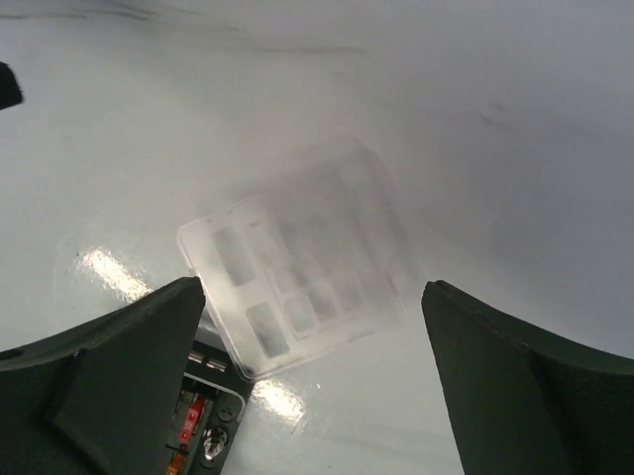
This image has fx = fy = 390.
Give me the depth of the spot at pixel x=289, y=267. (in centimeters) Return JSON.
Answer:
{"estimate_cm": 20.4}
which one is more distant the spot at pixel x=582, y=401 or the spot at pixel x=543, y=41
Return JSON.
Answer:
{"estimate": "spot at pixel x=543, y=41"}
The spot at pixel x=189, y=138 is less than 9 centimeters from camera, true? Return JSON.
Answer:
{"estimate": false}
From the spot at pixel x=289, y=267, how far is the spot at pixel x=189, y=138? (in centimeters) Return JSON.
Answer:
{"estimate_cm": 8.4}
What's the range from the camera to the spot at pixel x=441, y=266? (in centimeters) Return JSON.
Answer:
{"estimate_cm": 19.9}
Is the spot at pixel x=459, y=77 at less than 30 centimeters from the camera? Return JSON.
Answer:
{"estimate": true}
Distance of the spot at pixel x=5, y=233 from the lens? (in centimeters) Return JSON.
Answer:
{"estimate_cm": 21.2}
